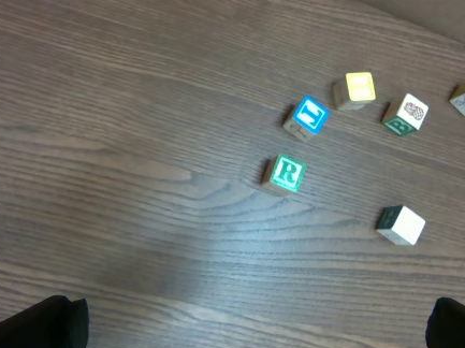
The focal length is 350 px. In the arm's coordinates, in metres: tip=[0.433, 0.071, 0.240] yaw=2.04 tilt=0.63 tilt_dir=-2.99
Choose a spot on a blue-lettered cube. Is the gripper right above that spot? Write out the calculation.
Blue-lettered cube: pixel (304, 122)
Spot straight below the gripper: (182, 264)
Gap right in the image ≈ 0.111 m
Gap up in the image ≈ 0.138 m
Image right, in the arm's axes = (cos(yaw), sin(yaw)) = (cos(2.04), sin(2.04)) = (-0.452, 0.892)
Image up, in the arm's axes = (-sin(yaw), cos(yaw)) = (-0.892, -0.452)
Move = gap right × image right + gap up × image up = 0.111 × (-0.452, 0.892) + 0.138 × (-0.892, -0.452) = (-0.173, 0.037) m
New position = tip + move = (0.433, 0.071) + (-0.173, 0.037) = (0.260, 0.108) m
Length of the move = √((-0.173)² + 0.037²) = 0.177 m
Lined up (within 0.02 m)? 0.177 ≥ 0.02, so no
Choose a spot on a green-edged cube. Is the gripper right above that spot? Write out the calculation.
Green-edged cube: pixel (282, 176)
Spot straight below the gripper: (182, 264)
Gap right in the image ≈ 0.089 m
Gap up in the image ≈ 0.083 m
Image right, in the arm's axes = (cos(yaw), sin(yaw)) = (cos(2.04), sin(2.04)) = (-0.452, 0.892)
Image up, in the arm's axes = (-sin(yaw), cos(yaw)) = (-0.892, -0.452)
Move = gap right × image right + gap up × image up = 0.089 × (-0.452, 0.892) + 0.083 × (-0.892, -0.452) = (-0.114, 0.042) m
New position = tip + move = (0.433, 0.071) + (-0.114, 0.042) = (0.319, 0.113) m
Length of the move = √((-0.114)² + 0.042²) = 0.121 m
Lined up (within 0.02 m)? 0.121 ≥ 0.02, so no
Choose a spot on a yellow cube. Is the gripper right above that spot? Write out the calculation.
Yellow cube: pixel (354, 87)
Spot straight below the gripper: (182, 264)
Gap right in the image ≈ 0.168 m
Gap up in the image ≈ 0.181 m
Image right, in the arm's axes = (cos(yaw), sin(yaw)) = (cos(2.04), sin(2.04)) = (-0.452, 0.892)
Image up, in the arm's axes = (-sin(yaw), cos(yaw)) = (-0.892, -0.452)
Move = gap right × image right + gap up × image up = 0.168 × (-0.452, 0.892) + 0.181 × (-0.892, -0.452) = (-0.237, 0.068) m
New position = tip + move = (0.433, 0.071) + (-0.237, 0.068) = (0.196, 0.139) m
Length of the move = √((-0.237)² + 0.068²) = 0.247 m
Lined up (within 0.02 m)? 0.247 ≥ 0.02, so no
